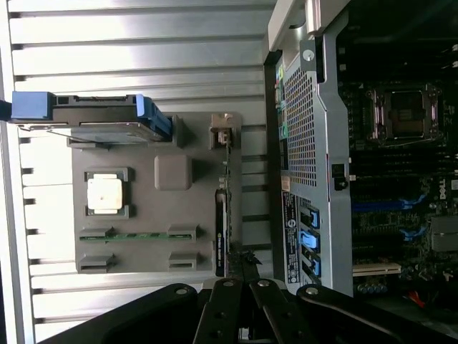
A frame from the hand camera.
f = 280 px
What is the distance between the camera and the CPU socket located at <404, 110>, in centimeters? approximately 36.0 centimeters
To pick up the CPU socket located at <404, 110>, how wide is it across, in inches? approximately 3.4 inches
